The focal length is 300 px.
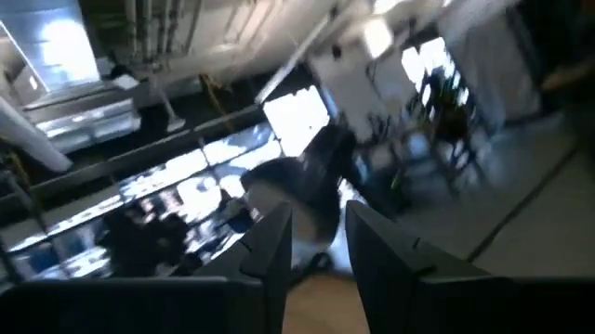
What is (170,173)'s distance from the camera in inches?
146.94

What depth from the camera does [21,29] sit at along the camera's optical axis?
1.878 metres

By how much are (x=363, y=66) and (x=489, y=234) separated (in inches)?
103.61

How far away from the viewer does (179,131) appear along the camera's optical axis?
3.913 meters

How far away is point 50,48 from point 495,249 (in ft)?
11.111

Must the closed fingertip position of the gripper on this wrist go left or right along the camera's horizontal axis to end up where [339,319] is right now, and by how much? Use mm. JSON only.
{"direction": "right", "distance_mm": 67}

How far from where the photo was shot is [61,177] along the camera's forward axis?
3316 millimetres

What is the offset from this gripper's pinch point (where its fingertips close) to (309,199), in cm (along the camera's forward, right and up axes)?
(20.3, 0.2, -1.5)

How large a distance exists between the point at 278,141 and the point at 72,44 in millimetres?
2531

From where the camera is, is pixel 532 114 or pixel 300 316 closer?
pixel 300 316

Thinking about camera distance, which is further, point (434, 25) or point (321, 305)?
point (434, 25)

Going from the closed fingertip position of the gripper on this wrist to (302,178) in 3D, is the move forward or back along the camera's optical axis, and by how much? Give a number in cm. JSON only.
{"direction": "forward", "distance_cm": 21.5}

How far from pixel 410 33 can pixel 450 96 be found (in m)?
0.943

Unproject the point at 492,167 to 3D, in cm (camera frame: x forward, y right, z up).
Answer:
(352.5, 229.9, -1.4)

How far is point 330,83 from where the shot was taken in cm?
420.4

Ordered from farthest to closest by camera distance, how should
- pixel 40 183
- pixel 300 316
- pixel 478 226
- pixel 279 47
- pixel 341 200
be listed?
1. pixel 279 47
2. pixel 40 183
3. pixel 478 226
4. pixel 300 316
5. pixel 341 200

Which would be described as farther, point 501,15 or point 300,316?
point 501,15

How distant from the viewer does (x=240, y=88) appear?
4.330m

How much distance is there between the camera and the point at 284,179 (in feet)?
1.045

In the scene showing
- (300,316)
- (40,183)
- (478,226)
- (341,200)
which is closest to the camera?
(341,200)

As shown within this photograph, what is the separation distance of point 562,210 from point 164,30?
3.645 meters

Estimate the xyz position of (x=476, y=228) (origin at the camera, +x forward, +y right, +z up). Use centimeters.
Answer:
(236.9, 142.0, -49.4)

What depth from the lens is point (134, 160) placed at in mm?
3640

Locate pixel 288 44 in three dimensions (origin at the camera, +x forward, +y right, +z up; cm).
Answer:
(419.9, -10.9, 168.9)

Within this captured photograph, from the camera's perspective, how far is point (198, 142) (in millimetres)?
3940

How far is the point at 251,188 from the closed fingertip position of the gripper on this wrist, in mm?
233

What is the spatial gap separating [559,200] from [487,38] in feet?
7.400
